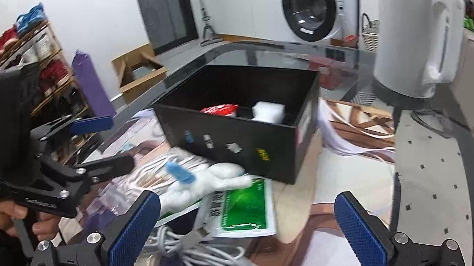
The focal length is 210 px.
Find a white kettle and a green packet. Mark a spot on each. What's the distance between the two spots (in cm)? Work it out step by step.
White kettle: pixel (416, 49), depth ≈ 24.9 cm
Green packet: pixel (242, 212), depth ≈ 18.2 cm
Gap in the image plane ≈ 36.1 cm
Depth gap = 24.9 - 18.2 = 6.7 cm
Total distance = √(gap in the image plane² + depth gap²) = √(36.1² + 6.7²) = 36.7 cm
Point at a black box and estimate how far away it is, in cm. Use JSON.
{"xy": [269, 150], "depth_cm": 19.7}
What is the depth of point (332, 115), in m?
0.29
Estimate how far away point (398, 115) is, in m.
0.27
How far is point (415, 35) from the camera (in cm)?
23.5
